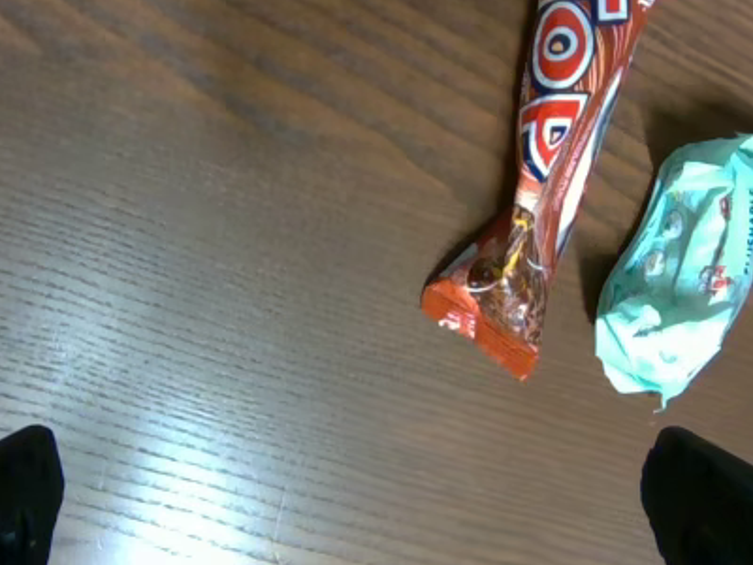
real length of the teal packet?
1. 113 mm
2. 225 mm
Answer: 1
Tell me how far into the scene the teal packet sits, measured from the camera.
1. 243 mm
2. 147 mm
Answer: 1
